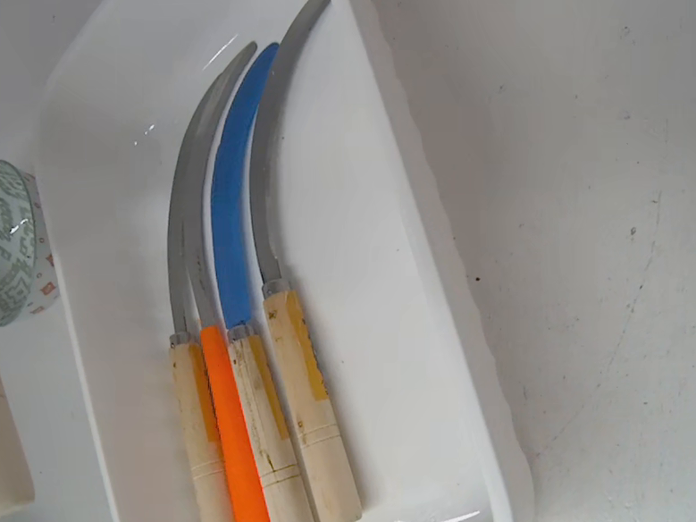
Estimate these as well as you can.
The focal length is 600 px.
**Question:** How far back from the lens is the grey patterned bowl at (9, 244)?
**Answer:** 488 millimeters.

**Question:** Taking 670 millimeters as the threshold, is the surface at (325, 245) beyond it from the camera? Return a boolean.
**Answer:** False

**Question:** The grey patterned bowl at (9, 244) from the surface at (58, 160), distance?
**Answer:** 123 millimeters.

**Question:** Let me know the depth of the surface at (649, 140).
**Answer:** 251 millimeters.

